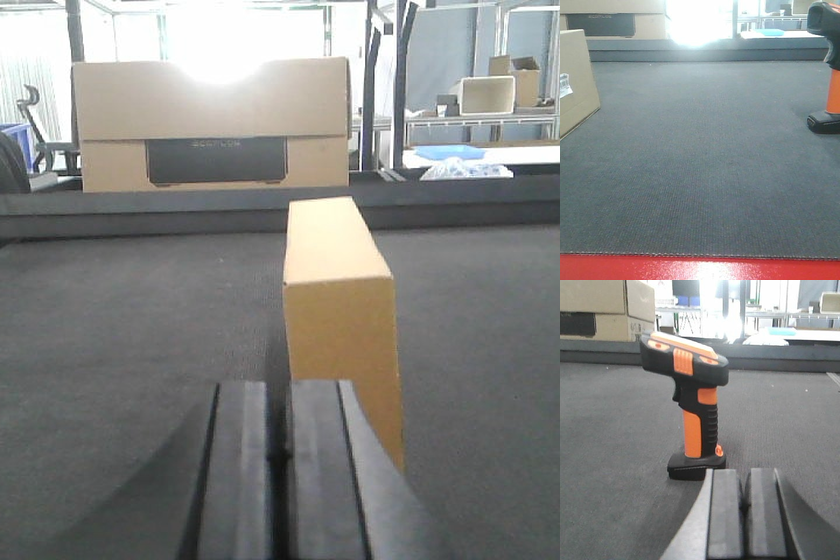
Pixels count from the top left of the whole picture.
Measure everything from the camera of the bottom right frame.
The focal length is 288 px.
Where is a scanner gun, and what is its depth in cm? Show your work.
Location: (692, 402)
Edges: (682, 337), (698, 480)
Size in pixels = sqrt((698 - 682)^2 + (480 - 337)^2) = 144 px
Physical size: about 18.3 cm
Depth = focal length * physical size / size in pixels = 288 * 18.3 / 144 = 36.6 cm
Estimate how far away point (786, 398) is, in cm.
71.8
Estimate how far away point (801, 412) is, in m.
0.629
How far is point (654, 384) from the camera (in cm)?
79.6
